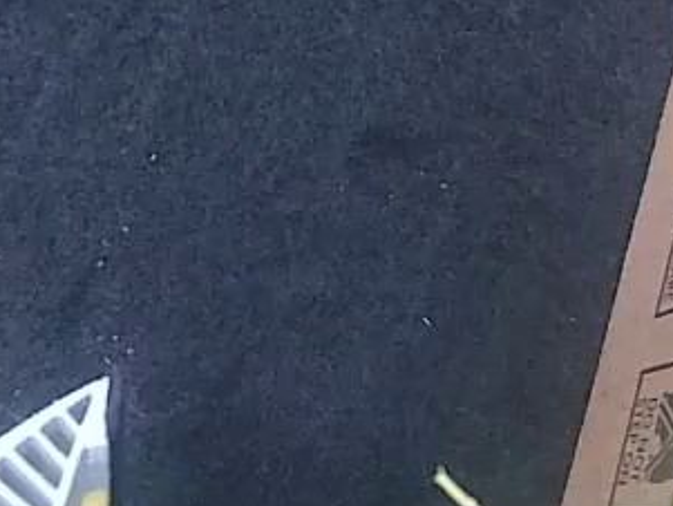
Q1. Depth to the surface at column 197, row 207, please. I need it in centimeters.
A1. About 16.5cm.

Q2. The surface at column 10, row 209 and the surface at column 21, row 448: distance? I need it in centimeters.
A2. 5.9cm or so.

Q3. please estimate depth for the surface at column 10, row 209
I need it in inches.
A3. The surface at column 10, row 209 sits about 6.2in away.

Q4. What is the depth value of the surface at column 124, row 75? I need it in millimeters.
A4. Around 168mm.

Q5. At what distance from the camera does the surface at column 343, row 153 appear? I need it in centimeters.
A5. The camera is 17.5cm from the surface at column 343, row 153.

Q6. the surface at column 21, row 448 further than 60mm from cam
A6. yes

